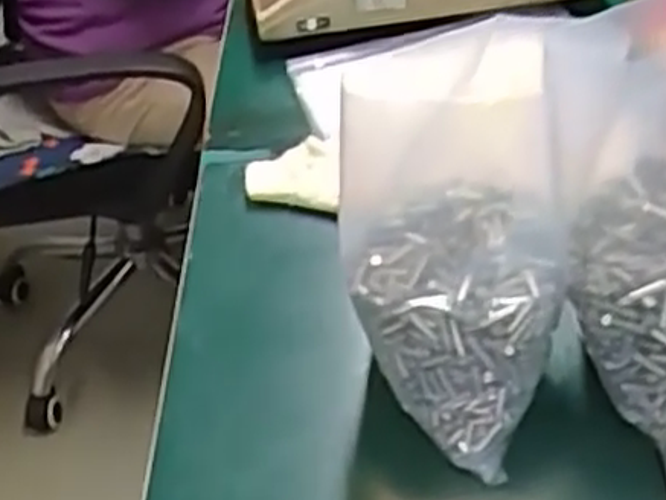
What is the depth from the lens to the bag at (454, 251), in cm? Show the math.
Opposite edges: (486, 19), (486, 484)
Real span across the view ≈ 25.6 cm
Apparent span = 484 − 19 = 465 px
Focal length ≈ 1030 px
Depth = focal length × real span ÷ apparent span = 1030 × 25.6 ÷ 465 = 56.7 cm
